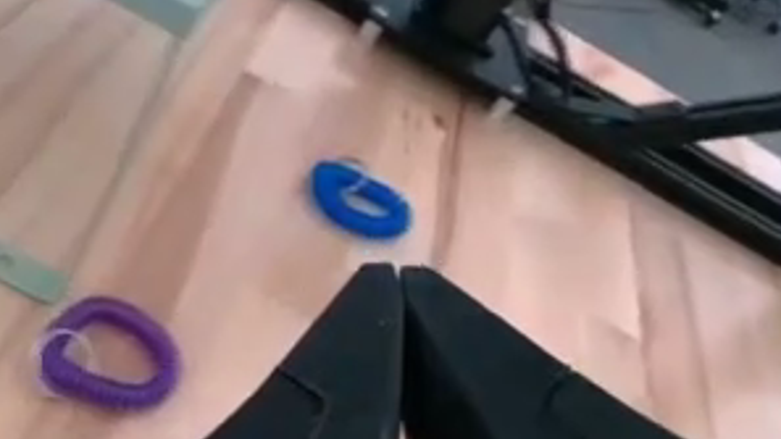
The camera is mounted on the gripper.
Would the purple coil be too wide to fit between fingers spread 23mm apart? Yes.
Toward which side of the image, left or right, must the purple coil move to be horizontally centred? Right.
